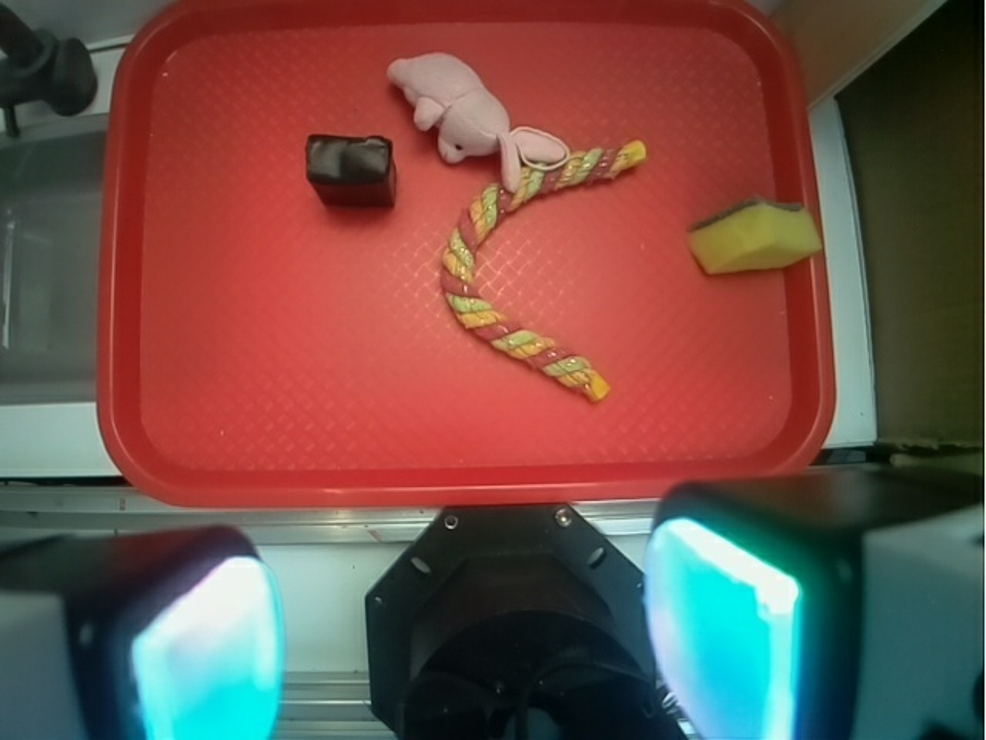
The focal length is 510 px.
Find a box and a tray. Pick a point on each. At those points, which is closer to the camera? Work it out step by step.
Box: at (352, 168), depth ~ 24.3 cm
Tray: at (279, 386), depth ~ 28.1 cm
Compare the depths: 24.3 < 28.1
Answer: box
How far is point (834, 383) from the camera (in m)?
0.27
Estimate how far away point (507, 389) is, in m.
0.28
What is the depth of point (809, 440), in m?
0.27
